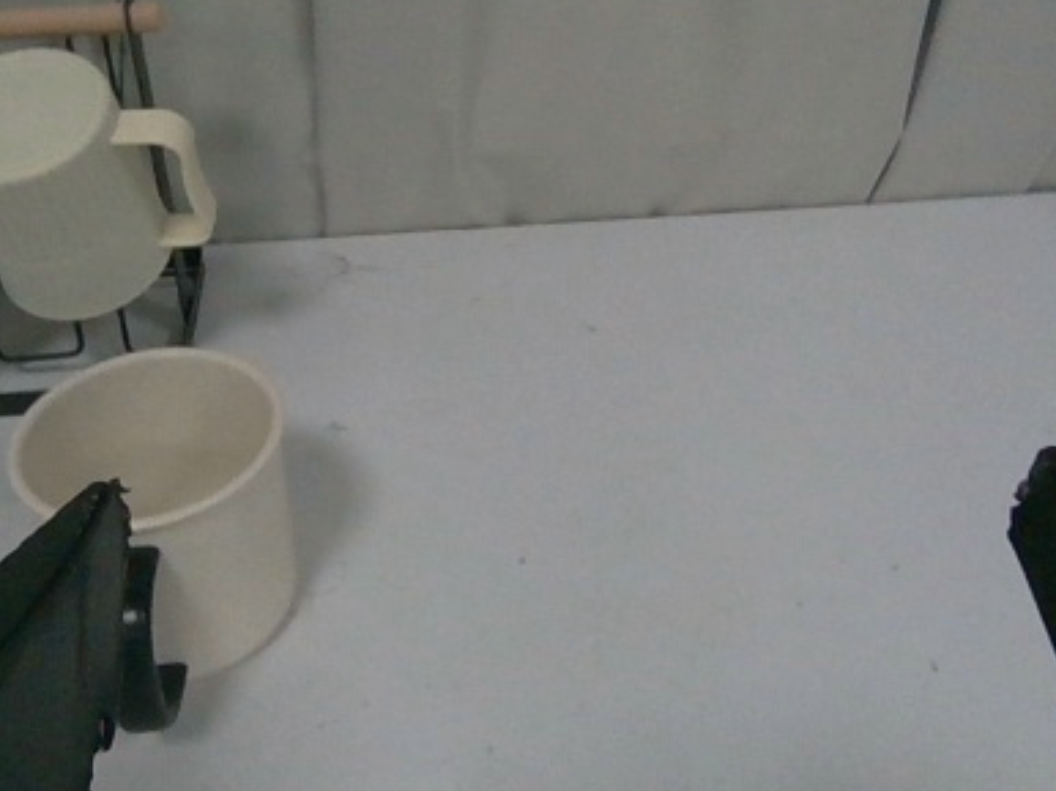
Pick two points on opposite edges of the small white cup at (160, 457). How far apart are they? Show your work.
Real size: about 11.7 cm
Endpoints: (86, 370), (288, 608)
Apparent size = sqrt((288 - 86)^2 + (608 - 370)^2) = 312 px
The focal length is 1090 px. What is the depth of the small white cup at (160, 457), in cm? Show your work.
Distance from the camera = focal length * real size / apparent size = 1090 * 11.7 / 312 = 40.9 cm
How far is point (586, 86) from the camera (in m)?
0.609
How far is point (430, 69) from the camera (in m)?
0.592
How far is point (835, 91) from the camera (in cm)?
62.1
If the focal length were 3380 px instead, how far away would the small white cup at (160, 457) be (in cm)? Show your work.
Distance from the camera = focal length * real size / apparent size = 3380 * 11.7 / 312 = 126.8 cm
